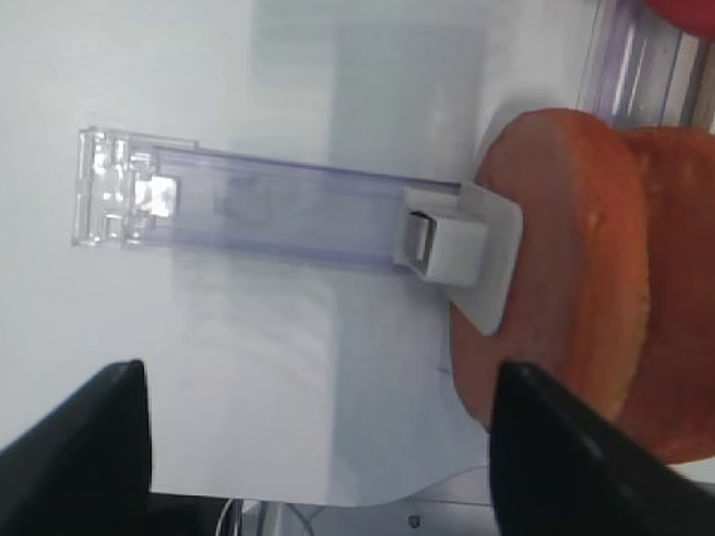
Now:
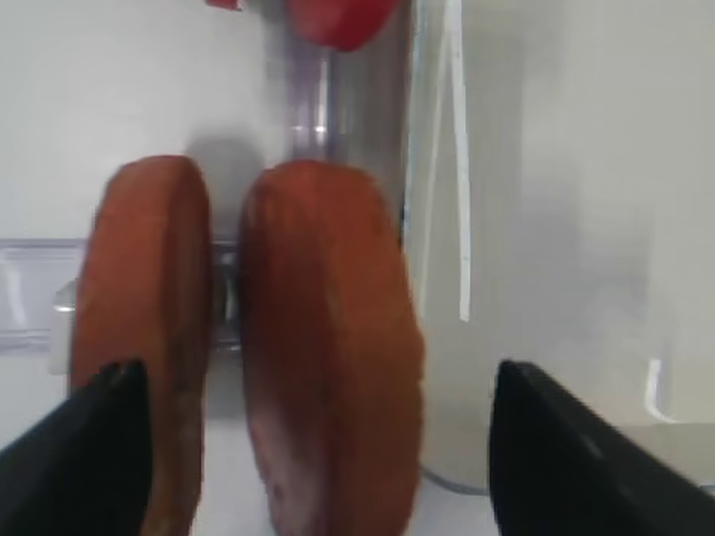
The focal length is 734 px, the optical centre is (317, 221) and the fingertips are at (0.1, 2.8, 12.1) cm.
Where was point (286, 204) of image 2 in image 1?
[688, 161]
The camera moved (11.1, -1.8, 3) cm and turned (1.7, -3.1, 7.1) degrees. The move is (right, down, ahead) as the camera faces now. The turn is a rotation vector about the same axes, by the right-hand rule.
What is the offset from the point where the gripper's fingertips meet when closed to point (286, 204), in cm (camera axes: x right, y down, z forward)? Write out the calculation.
In image 1: (688, 161)
Lens distortion: small
Without the rotation = (688, 161) rotated by (-1.7, 3.1, -7.1) degrees = (729, 132)
Shift in x = 729 − 286 = 443 px
Pixels from centre = 729 − 317 = 412 px
Depth = (focal length × move right − pixels from centre × move ahead) ÷ shift = (734 × 11.1 − 412 × 3) ÷ 443 = (8147.4 − 1236) ÷ 443 = 6911.4 ÷ 443 = 15.6 cm
Right of the camera = (x − centre x) × depth ÷ focal length = (286 − 317) × 15.6 ÷ 734 = -0.7 cm
Down from the camera = (y − centre y) × depth ÷ focal length = (204 − 221) × 15.6 ÷ 734 = -0.4 cm
From the fingertips = (right, down, depth) − fingertips = (-0.7, -0.4, 15.6) − (0.1, 2.8, 12.1) = (-0.8, -3.2, 3.5) cm
If I closed now, would that point be between the fingertips? no
